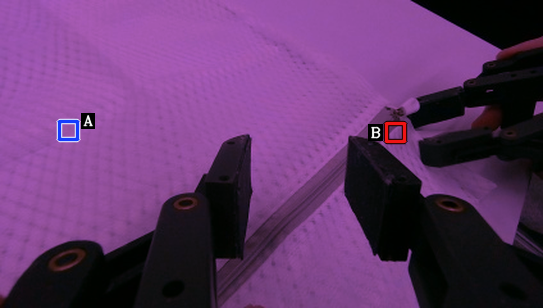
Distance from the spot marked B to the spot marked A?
Approximately 22.0 centimeters
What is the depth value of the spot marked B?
Approximately 21.6 centimeters
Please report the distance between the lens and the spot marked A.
Approximately 15.8 centimeters
